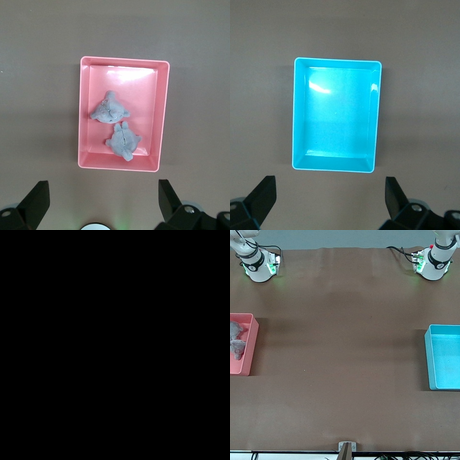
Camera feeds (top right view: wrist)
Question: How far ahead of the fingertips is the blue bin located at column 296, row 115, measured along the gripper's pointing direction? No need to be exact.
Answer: 39 cm

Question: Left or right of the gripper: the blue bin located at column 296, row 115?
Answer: left

